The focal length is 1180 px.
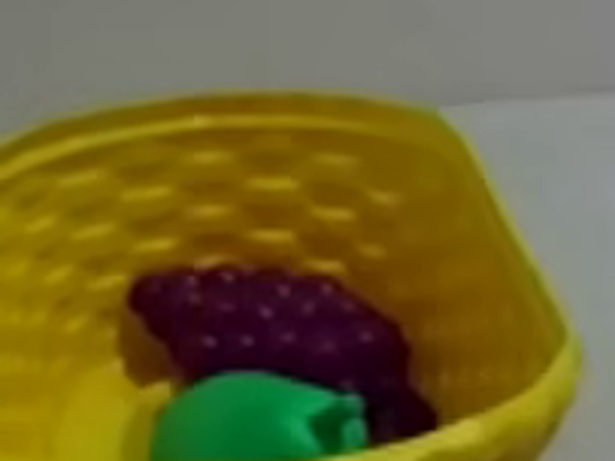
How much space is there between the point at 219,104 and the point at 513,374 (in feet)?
0.597

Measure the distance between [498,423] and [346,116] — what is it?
0.205 meters

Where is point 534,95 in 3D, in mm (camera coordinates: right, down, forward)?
(139, -83, 706)

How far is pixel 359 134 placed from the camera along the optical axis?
1.498 feet

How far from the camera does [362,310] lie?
44.6 centimetres

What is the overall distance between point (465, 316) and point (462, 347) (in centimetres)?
1.1

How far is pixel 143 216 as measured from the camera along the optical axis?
0.472 metres

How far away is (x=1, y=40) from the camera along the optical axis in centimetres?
66.4

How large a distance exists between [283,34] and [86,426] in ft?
1.009

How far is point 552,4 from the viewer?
68.2cm

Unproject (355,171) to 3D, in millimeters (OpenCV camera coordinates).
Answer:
(19, -23, 460)

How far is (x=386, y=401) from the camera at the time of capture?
0.414 metres

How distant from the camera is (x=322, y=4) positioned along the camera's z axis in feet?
2.207

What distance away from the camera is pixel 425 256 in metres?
0.434

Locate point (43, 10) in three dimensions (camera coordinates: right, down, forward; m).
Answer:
(-0.149, -0.129, 0.660)

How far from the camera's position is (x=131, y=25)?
0.668 meters

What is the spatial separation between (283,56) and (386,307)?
0.270 meters
